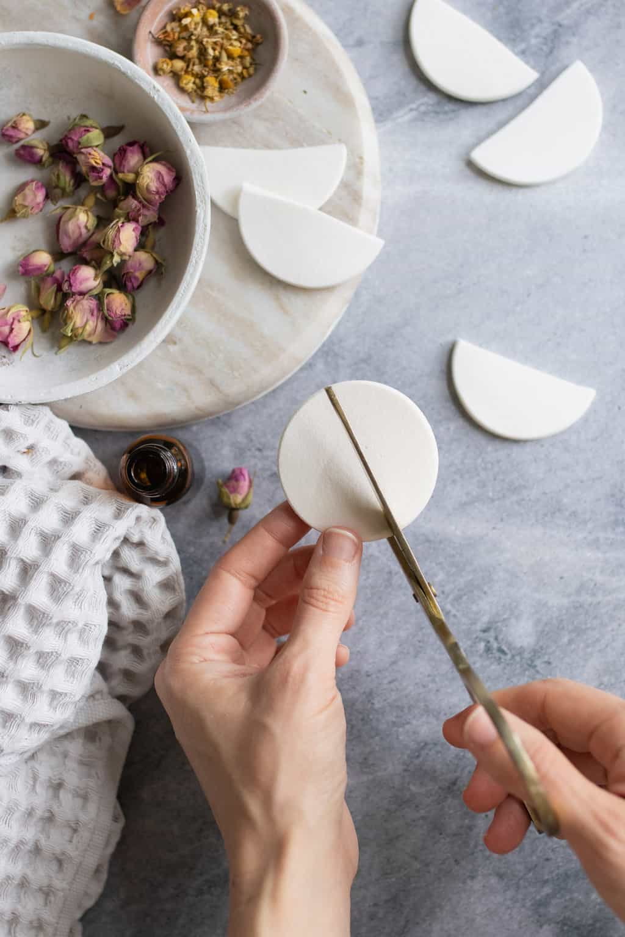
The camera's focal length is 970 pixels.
Determine whether the amber glass bottle at (157, 470) is located at a distance greater than 29cm from the camera. True or false? Answer: True
Can you tell if the spot at (553, 229) is more than 30cm away from the camera? True or false? Answer: True
Compute the norm of the vector from the dried rose bud at (236, 495) to the spot at (407, 424). Answer: That's roughly 10.1cm.
Which is farther out, the spot at (407, 424) or the dried rose bud at (236, 495)? Answer: The dried rose bud at (236, 495) is the more distant one.
83cm — is the white semicircle sponge at (276, 173) closer than that to the camera? True or false? Answer: True
How far do you reckon the amber glass bottle at (157, 470) is from the white semicircle sponge at (276, 173)? Answer: It comes to 14.6cm.
What's the range from the camera to the spot at (364, 293)? Answer: The depth is 46.9cm.
